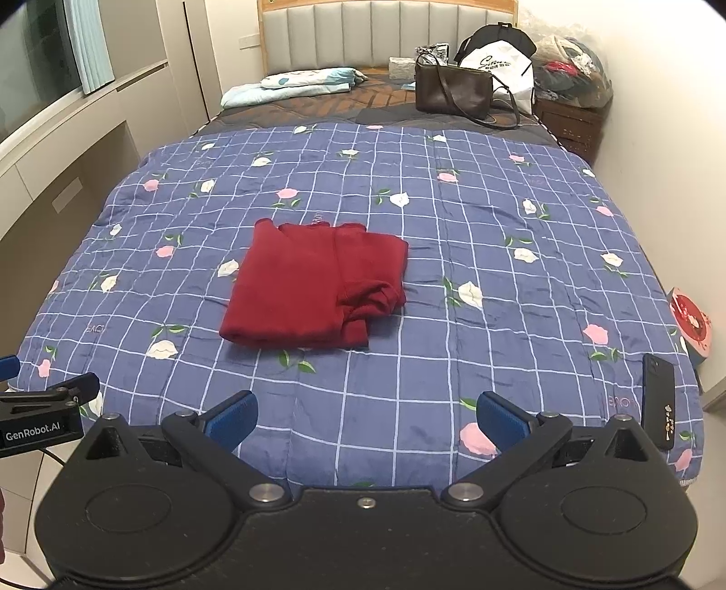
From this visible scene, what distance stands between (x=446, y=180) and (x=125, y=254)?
78.8 cm

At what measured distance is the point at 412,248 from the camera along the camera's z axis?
2.012 feet

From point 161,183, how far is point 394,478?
3.131 feet

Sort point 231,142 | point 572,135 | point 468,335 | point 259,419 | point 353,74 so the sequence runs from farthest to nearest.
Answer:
point 572,135 → point 353,74 → point 231,142 → point 468,335 → point 259,419

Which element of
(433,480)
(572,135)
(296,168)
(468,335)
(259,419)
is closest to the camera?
(433,480)

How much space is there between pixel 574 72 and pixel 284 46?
5.469ft

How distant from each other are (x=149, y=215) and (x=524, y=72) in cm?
162.0

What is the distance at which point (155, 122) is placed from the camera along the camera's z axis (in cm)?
136.8

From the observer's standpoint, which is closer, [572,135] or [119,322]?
[119,322]

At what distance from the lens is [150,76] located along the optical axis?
3.935 feet

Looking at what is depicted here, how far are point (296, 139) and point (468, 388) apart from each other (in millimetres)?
856

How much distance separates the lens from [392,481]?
376 mm

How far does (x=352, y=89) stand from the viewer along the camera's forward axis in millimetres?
1365

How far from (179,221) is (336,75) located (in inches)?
42.87

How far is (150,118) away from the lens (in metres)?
1.326

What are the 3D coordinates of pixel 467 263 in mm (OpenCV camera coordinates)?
(181, -90, 586)

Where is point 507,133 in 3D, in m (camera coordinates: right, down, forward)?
(0.500, -0.640, 1.011)

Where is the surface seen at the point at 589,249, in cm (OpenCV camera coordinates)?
(48.2, -13.9, 61.0)

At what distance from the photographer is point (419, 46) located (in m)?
1.449

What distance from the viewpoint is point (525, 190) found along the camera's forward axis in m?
0.730

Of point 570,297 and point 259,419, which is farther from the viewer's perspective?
point 570,297

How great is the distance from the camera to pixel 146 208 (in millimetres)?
765

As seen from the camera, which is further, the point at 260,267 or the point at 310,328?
the point at 260,267
